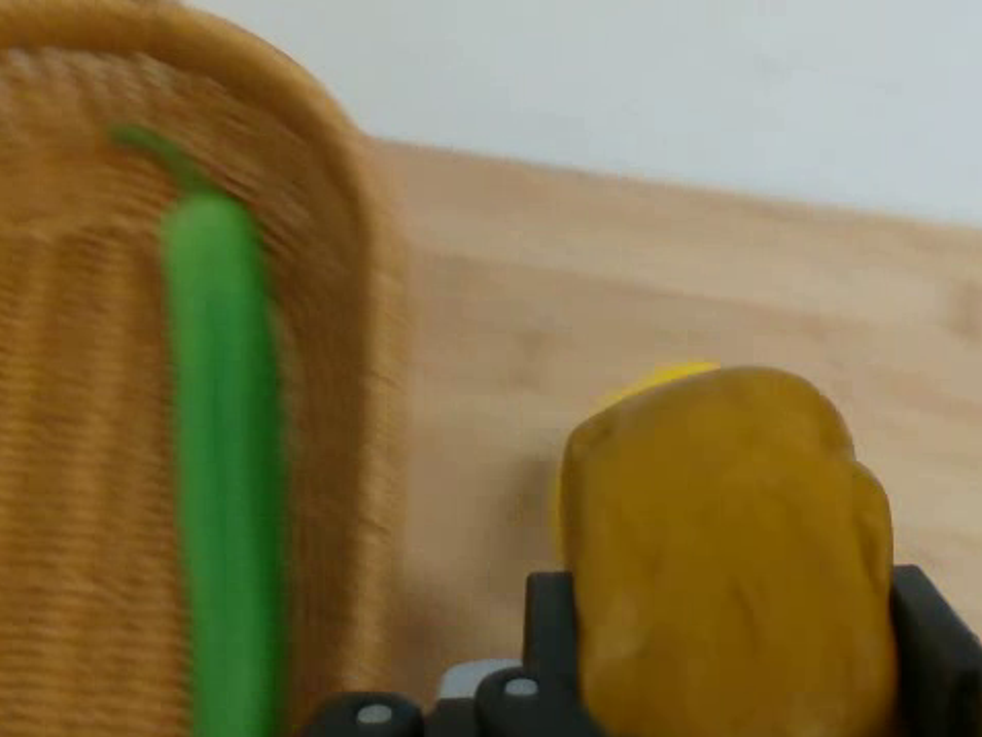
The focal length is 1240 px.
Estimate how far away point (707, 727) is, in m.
0.156
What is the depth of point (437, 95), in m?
0.485
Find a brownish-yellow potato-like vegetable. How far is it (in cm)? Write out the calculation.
Pixel: (725, 519)
Opposite edges: (580, 622), (887, 586)
Size in pixels = √((887 - 580)² + (622 - 586)²) = 309 px
True size ≈ 4.2 cm
Distance = focal length × true size / size in pixels = 1240 × 4.2 / 309 = 16.9 cm
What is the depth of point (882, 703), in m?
0.162
